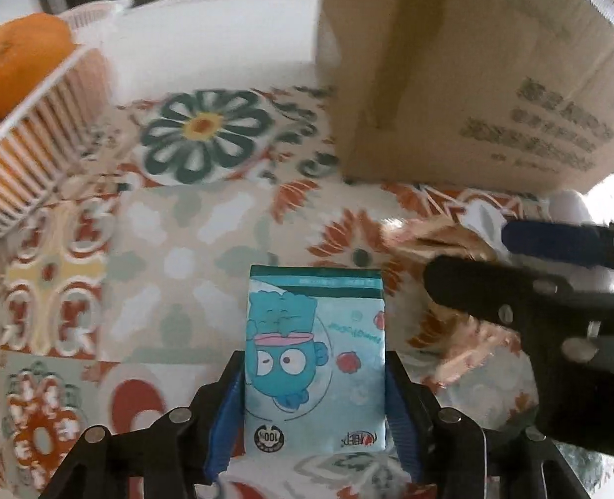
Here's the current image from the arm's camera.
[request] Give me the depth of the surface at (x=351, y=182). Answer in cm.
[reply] approximately 17.7 cm
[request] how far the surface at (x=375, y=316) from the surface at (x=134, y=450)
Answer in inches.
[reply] approximately 3.6 in
